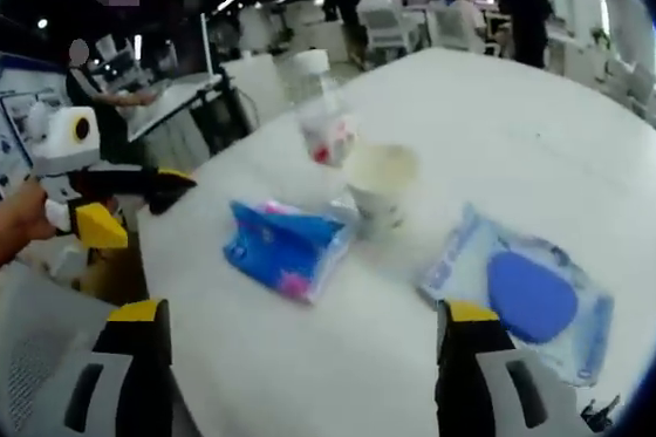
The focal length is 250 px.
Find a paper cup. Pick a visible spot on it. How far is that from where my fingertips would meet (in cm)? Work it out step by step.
Where the fingertips would meet: pixel (321, 296), depth ≈ 12.8 cm
Paper cup: pixel (378, 170), depth ≈ 20.4 cm
Forward = object depth − fingertip depth = 20.4 − 12.8 = 7.6 cm
Right of the fingertips ≈ 5.5 cm
Down from the fingertips ≈ -7.6 cm
Total distance = √(forward² + right² + down²) = √(7.6² + 5.5² + (-7.6)²) = 12.1 cm
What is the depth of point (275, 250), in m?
0.253
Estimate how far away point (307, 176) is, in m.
0.364
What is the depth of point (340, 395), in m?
0.141
